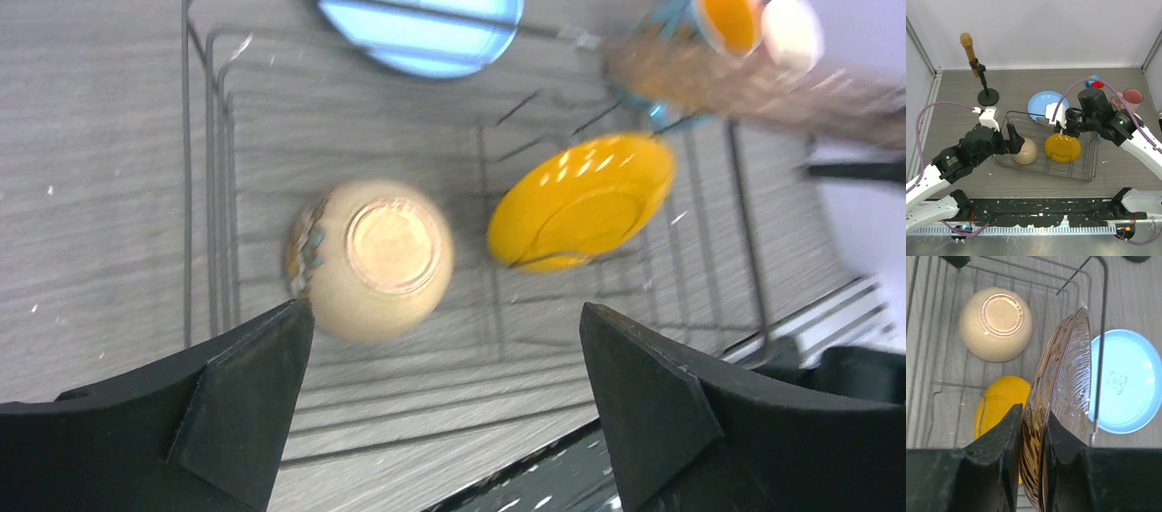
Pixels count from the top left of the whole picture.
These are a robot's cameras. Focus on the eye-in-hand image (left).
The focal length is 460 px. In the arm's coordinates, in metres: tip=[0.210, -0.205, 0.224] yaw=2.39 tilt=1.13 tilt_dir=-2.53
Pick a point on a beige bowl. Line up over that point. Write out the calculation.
Beige bowl: pixel (375, 257)
Spot straight below the gripper: (350, 332)
Offset right in the picture ~ 0.009 m
Offset up in the picture ~ 0.043 m
Picture right, in the arm's axes = (cos(yaw), sin(yaw)) = (cos(2.39), sin(2.39)) = (-0.731, 0.683)
Picture up, in the arm's axes = (-sin(yaw), cos(yaw)) = (-0.683, -0.731)
Move = offset right * picture right + offset up * picture up = 0.009 * (-0.731, 0.683) + 0.043 * (-0.683, -0.731) = (-0.036, -0.025) m
Goal = tip + move = (0.210, -0.205) + (-0.036, -0.025) = (0.174, -0.230) m
Distance to move = sqrt((-0.036)**2 + (-0.025)**2) = 0.044 m
Lined up to begin with (within 0.02 m)? 0.044 >= 0.02, so no
